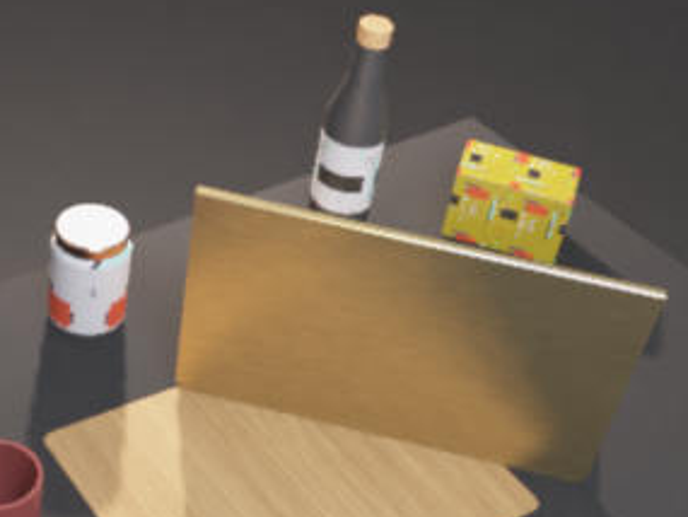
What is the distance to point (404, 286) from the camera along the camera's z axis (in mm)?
1101

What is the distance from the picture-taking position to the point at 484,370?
114.8cm

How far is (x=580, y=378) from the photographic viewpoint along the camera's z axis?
3.726ft

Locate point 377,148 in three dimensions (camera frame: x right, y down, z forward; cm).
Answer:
(3.2, -10.4, 137.0)

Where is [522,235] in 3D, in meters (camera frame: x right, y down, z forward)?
(0.176, -0.023, 1.448)

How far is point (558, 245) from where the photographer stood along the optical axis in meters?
1.445

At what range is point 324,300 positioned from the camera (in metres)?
1.126

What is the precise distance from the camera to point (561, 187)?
1.435 meters

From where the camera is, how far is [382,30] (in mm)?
1305

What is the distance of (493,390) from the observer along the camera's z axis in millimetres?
1161

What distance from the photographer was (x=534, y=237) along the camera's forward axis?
1.447 m
